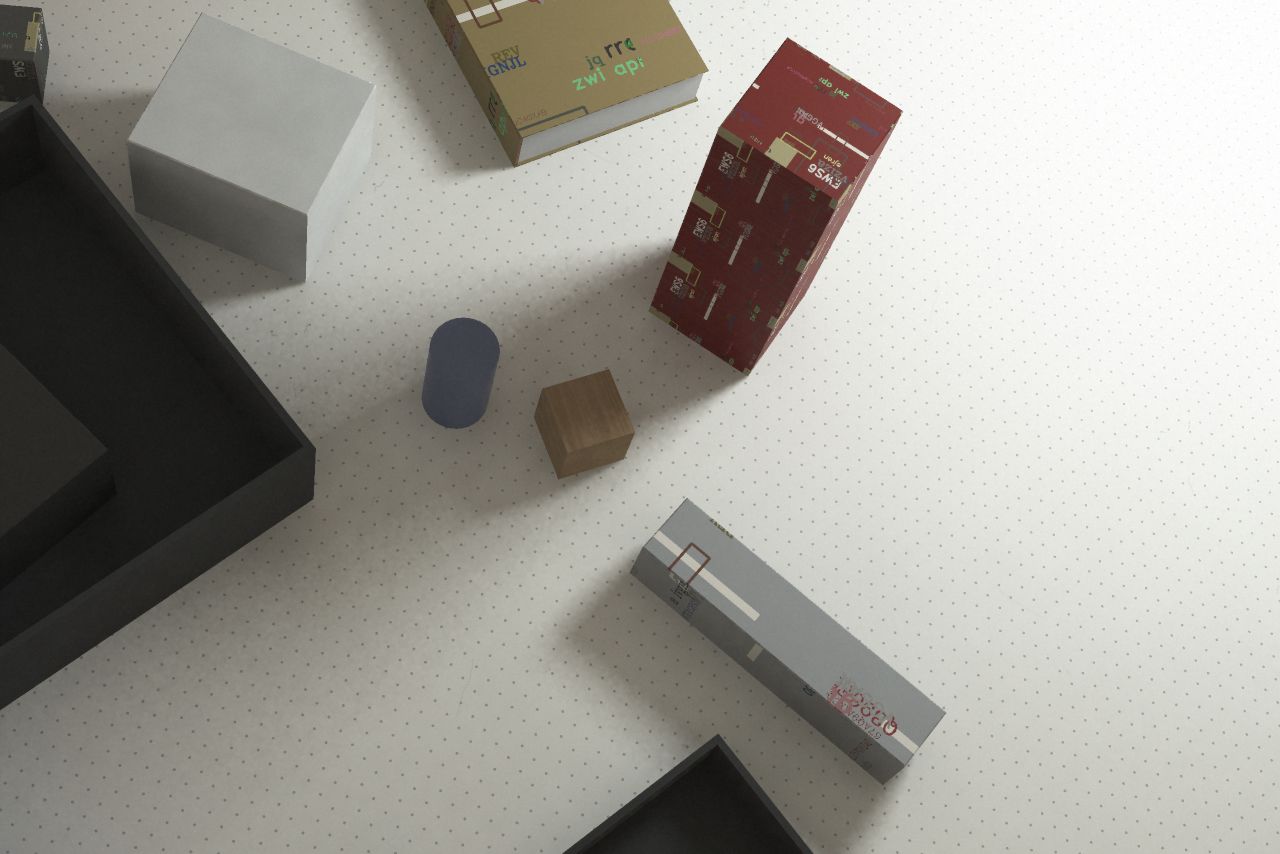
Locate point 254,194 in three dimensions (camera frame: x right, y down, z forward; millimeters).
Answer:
(-211, -127, 1091)

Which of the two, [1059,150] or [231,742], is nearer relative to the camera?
[231,742]

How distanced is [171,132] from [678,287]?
0.972 ft

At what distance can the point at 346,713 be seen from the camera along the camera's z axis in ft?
3.509

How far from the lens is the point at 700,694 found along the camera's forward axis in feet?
3.630

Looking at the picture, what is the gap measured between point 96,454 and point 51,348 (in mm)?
117

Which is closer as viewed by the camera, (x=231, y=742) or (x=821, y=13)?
(x=231, y=742)

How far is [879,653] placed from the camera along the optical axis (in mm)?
1134

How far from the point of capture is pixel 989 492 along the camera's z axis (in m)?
1.185

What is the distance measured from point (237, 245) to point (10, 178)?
0.134m

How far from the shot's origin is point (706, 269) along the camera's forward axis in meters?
1.118

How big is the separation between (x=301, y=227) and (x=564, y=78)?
20.2cm

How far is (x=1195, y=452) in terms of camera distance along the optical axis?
1.219 meters

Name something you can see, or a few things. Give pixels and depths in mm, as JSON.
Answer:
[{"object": "cylinder", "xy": [460, 372], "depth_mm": 1085}]

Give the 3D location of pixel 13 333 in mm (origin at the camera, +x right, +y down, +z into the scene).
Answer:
(-352, -52, 1119)

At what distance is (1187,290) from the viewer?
49.76 inches

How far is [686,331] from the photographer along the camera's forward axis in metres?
1.187

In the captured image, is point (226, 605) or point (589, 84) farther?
point (589, 84)
